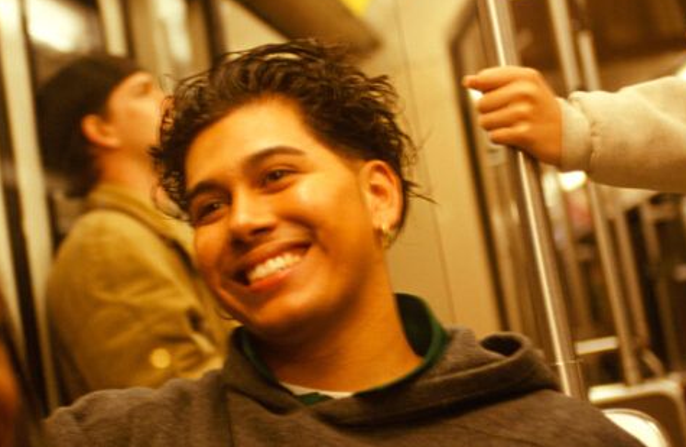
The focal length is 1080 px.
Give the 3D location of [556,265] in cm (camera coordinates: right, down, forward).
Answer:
(33, 6, 169)

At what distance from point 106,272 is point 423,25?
0.92 metres

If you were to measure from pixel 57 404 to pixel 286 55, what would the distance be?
1003mm

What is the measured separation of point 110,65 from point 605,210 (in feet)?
5.60

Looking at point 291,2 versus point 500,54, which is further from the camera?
point 291,2

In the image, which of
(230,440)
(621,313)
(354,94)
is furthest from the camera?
(621,313)

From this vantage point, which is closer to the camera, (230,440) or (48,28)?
(230,440)

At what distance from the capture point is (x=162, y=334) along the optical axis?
232 centimetres

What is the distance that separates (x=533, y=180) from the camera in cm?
162

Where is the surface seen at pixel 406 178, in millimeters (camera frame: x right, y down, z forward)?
(101, -72, 1749)

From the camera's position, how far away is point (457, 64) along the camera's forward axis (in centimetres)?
210

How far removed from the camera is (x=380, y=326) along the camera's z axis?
1.51 metres

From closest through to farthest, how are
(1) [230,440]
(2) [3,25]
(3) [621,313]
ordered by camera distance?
(1) [230,440], (2) [3,25], (3) [621,313]

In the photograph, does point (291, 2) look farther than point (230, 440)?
Yes

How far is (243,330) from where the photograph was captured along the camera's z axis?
1.51 metres

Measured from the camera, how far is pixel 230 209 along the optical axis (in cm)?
146

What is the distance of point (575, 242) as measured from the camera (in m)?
3.20

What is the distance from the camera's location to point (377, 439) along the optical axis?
137 centimetres

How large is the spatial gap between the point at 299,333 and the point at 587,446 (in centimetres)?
38

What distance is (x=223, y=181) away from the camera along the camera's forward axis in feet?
4.80

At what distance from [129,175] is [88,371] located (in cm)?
61

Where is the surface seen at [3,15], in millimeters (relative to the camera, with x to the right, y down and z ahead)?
(-840, -516, 2632)

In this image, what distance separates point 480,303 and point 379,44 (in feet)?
1.83
